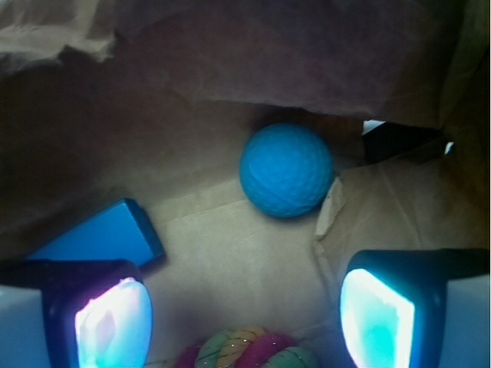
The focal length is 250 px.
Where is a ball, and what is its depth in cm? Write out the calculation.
Pixel: (285, 174)
Edges: (264, 212), (306, 128)
Size in pixels = √((306 - 264)² + (212 - 128)²) = 94 px
Actual size ≈ 3.8 cm
Depth = focal length · actual size / size in pixels = 250 · 3.8 / 94 = 10.1 cm
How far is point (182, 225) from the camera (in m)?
0.122
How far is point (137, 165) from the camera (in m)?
0.118
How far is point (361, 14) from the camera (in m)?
0.048
